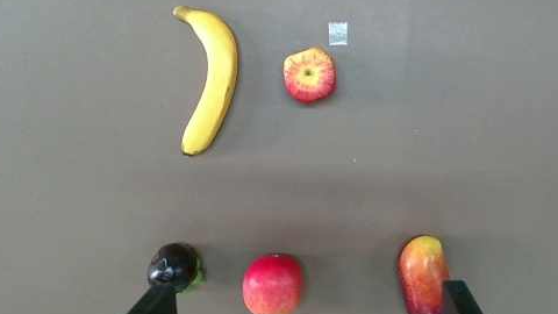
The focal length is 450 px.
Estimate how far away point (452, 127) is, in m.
0.60
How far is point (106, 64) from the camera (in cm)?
59.1
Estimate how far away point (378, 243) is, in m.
0.61
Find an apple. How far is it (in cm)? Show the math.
Pixel: (309, 73)
Edge pixels: (285, 84), (334, 66)
Span in pixels = sqrt((334 - 285)**2 + (84 - 66)**2) = 52 px
True span ~ 6.2 cm
Depth = focal length * true span / span in pixels = 450 * 6.2 / 52 = 53.7 cm
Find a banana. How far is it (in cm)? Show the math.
Pixel: (216, 36)
Edge pixels: (204, 10), (212, 140)
Span in pixels = sqrt((212 - 204)**2 + (140 - 10)**2) = 130 px
True span ~ 16.4 cm
Depth = focal length * true span / span in pixels = 450 * 16.4 / 130 = 56.8 cm
